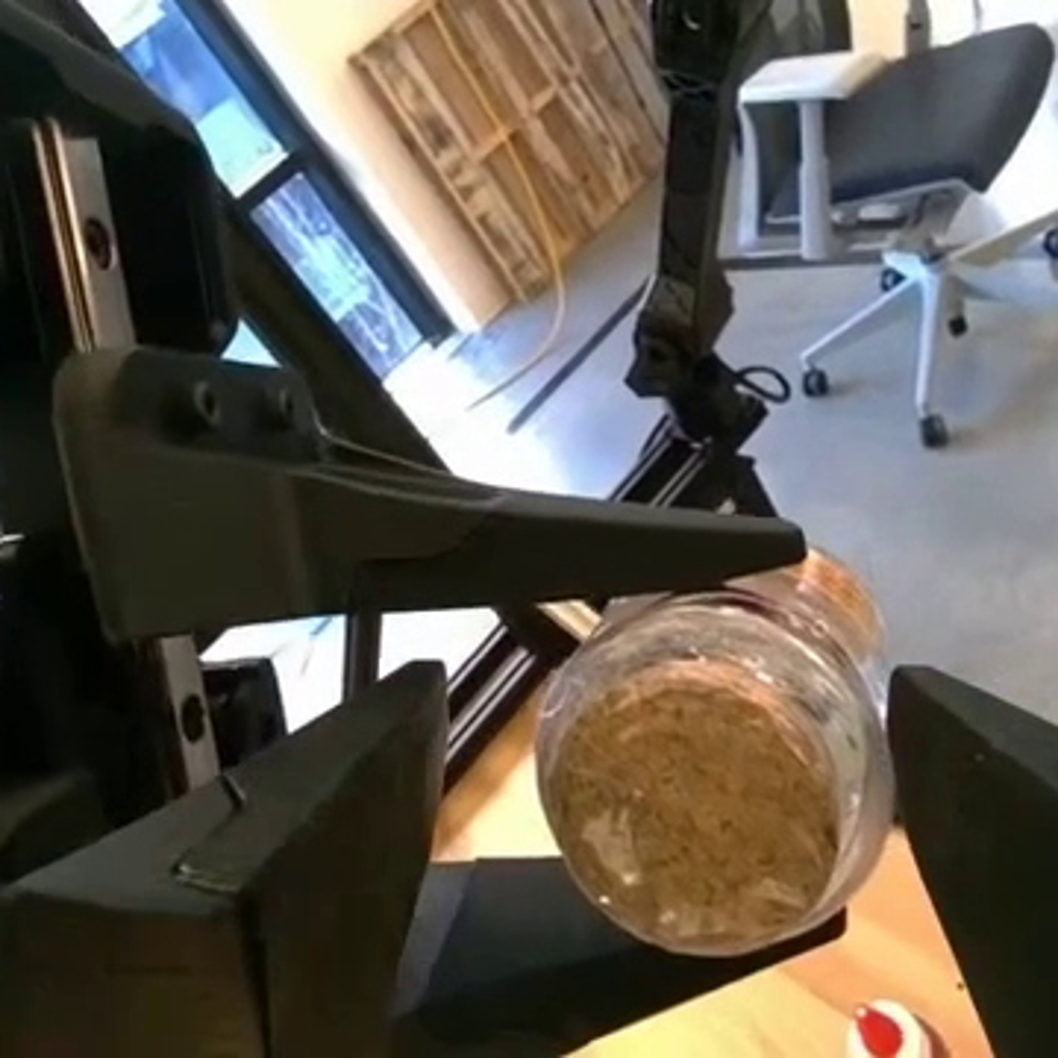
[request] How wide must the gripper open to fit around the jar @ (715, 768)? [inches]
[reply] 1.4 in.
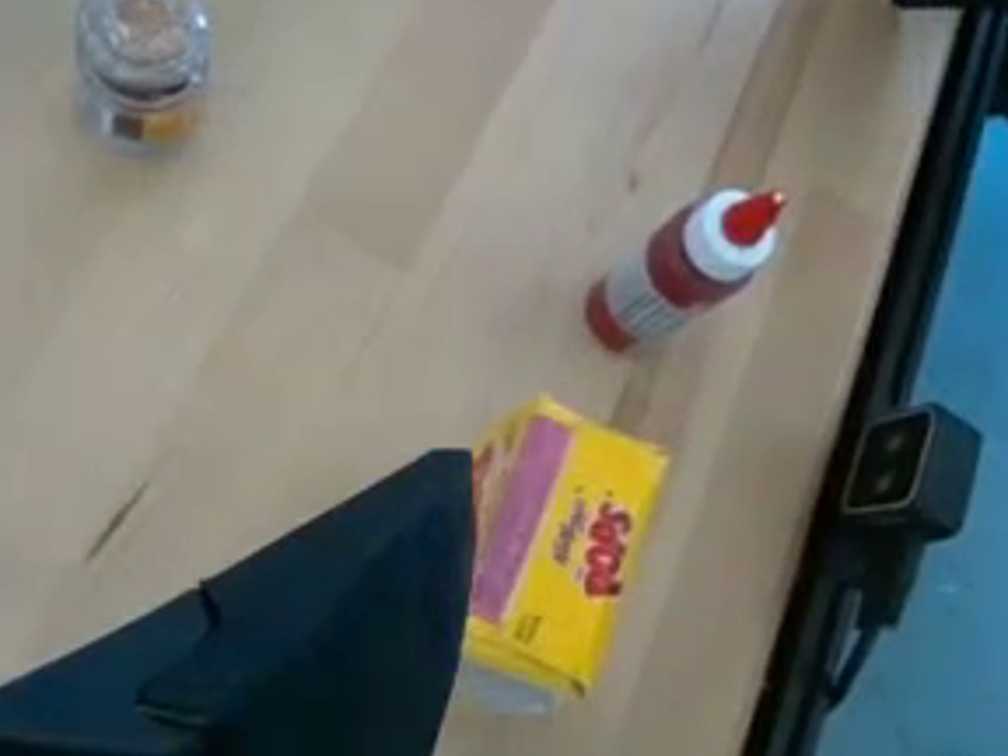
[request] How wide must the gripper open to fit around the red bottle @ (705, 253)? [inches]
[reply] 1.2 in.
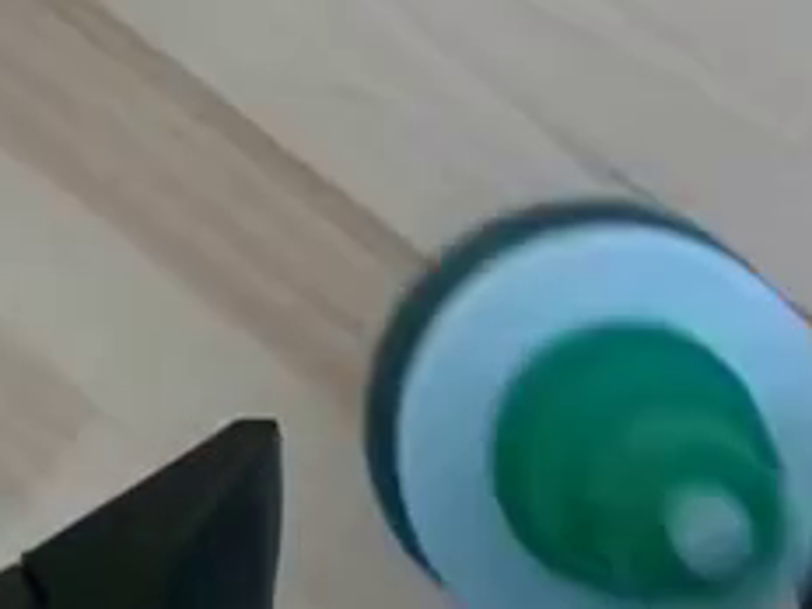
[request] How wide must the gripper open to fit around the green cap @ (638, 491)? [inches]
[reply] 0.6 in.
